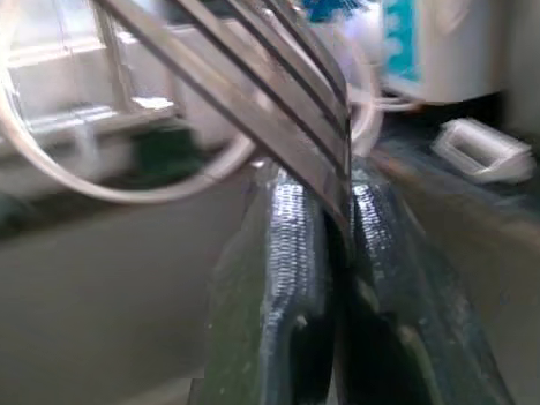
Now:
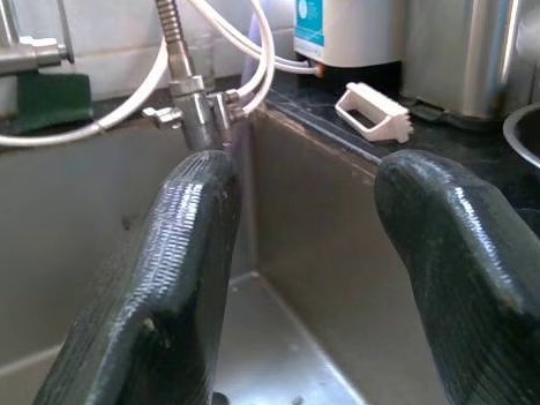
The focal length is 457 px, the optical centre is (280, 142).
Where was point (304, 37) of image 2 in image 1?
[395, 73]
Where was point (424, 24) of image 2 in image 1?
[529, 56]
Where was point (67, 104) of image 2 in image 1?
[180, 158]
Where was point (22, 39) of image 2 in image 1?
[140, 102]
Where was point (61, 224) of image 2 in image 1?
[179, 270]
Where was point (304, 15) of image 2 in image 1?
[397, 52]
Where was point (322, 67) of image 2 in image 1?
[420, 103]
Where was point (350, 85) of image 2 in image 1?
[457, 122]
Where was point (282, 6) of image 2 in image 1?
[369, 44]
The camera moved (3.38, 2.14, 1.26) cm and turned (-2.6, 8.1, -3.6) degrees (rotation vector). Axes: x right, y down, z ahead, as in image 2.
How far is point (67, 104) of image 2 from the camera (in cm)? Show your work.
Same point in image 1: (180, 158)
Lens distortion: small
With the camera's turn undone = (180, 158) rotated by (2.6, -8.1, 3.6) degrees = (110, 129)
Disparity in x = 110 - 67 = 43 px
Pixels from centre = 110 - 280 = -170 px
Depth = (focal length * move right - pixels from centre * move ahead) / disparity = (457 * 3.38 - (-170) * 1.26) / 43 = (1544.66 - (-214.2)) / 43 = 1758.86 / 43 = 40.9 cm
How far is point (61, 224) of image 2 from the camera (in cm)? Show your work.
Same point in image 1: (179, 270)
Lens distortion: small
With the camera's turn undone = (179, 270) rotated by (2.6, -8.1, 3.6) degrees = (103, 244)
Disparity in x = 103 - 61 = 42 px
Pixels from centre = 103 - 280 = -177 px
Depth = (focal length * move right - pixels from centre * move ahead) / disparity = (457 * 3.38 - (-177) * 1.26) / 42 = (1544.66 - (-223.02)) / 42 = 1767.68 / 42 = 42.1 cm
